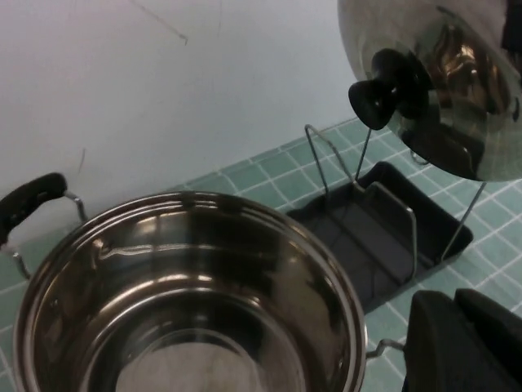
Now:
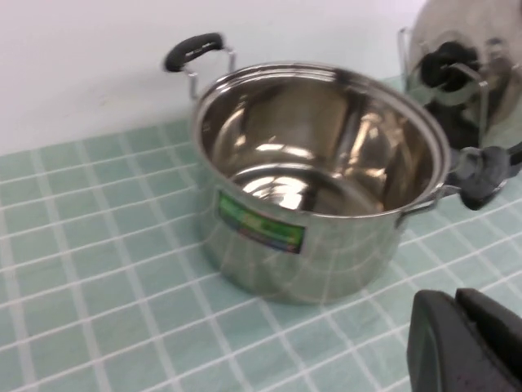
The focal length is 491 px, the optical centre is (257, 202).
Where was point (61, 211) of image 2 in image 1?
out of view
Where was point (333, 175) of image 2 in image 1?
[246, 303]
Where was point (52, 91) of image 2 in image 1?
out of view
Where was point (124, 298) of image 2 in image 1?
out of view
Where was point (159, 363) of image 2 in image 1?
out of view
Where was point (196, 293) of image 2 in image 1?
out of view
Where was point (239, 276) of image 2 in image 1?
out of view
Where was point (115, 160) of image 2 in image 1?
out of view
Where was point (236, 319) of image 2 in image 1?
out of view
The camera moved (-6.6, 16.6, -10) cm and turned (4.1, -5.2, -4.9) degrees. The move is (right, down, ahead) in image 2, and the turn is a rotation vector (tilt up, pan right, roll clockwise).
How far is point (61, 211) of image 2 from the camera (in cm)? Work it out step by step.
Same point in image 1: out of view, so can't triangulate
Estimated depth ≈ 53.1 cm
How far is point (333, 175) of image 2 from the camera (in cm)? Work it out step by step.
Same point in image 1: (246, 303)
Lens distortion: small
Without the rotation = (246, 303) rotated by (-4.1, 5.2, 4.9) degrees = (280, 341)
Disparity in y = 341 - 175 = 166 px
Pixels from centre = 341 - 202 = 139 px
Depth = (focal length · move down - pixels from centre · move ahead) / disparity = (491 · 16.6 - 139 · (-10)) / 166 = (8150.6 - (-1390)) / 166 = 9540.6 / 166 = 57.5 cm
